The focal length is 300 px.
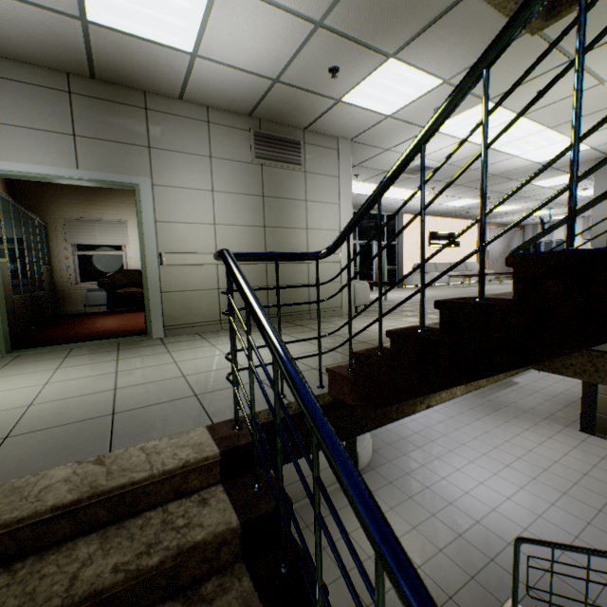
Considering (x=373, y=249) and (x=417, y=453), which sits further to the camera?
(x=373, y=249)

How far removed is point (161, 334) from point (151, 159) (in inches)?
94.2

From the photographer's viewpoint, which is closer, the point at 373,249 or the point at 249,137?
the point at 249,137

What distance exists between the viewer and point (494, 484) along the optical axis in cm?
608

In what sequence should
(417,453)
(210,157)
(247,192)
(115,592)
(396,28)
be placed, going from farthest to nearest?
(417,453) > (247,192) > (210,157) > (396,28) > (115,592)

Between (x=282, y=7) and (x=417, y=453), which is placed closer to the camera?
(x=282, y=7)

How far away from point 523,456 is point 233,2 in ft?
30.8

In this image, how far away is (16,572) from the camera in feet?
3.51

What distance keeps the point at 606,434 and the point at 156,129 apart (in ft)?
37.6

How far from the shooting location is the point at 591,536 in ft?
15.9

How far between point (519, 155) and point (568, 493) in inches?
276

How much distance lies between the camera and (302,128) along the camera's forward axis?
518 centimetres

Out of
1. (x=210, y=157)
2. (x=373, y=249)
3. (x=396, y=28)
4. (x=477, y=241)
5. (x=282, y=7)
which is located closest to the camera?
(x=282, y=7)

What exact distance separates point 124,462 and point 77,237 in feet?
27.5

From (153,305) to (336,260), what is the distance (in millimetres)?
3205

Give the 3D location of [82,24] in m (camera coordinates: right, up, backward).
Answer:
(-2.14, 2.70, -2.93)

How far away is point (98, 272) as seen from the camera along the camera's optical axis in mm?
8133

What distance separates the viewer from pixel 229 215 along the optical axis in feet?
15.4

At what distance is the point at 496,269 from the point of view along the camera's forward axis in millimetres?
17562

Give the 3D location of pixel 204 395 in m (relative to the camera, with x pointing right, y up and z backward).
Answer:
(-0.71, -0.65, -2.16)

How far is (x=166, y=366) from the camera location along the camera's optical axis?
114 inches

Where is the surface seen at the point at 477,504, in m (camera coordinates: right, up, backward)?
(3.20, -3.69, -5.59)

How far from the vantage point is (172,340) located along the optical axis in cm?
405
